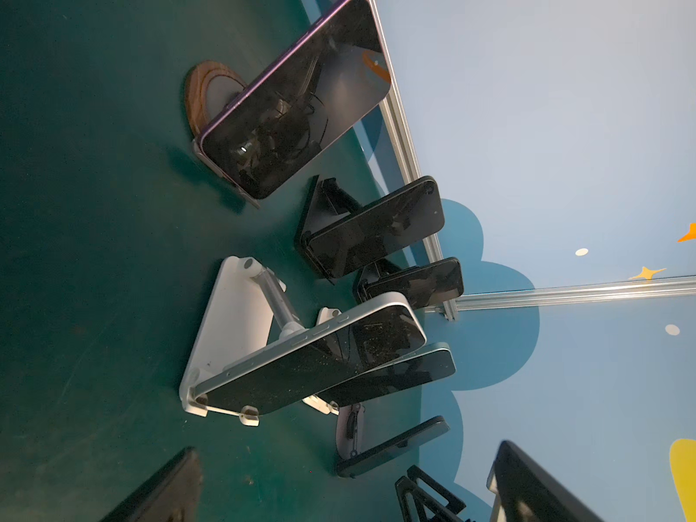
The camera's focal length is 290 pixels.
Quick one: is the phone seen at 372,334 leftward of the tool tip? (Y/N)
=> N.
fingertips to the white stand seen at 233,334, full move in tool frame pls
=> 8.9 cm to the left, 5.0 cm down, 12.1 cm forward.
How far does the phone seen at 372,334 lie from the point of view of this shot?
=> 17.2 cm.
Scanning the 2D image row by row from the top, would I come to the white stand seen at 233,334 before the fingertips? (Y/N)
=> Y.
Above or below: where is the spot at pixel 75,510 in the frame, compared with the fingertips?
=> Below.
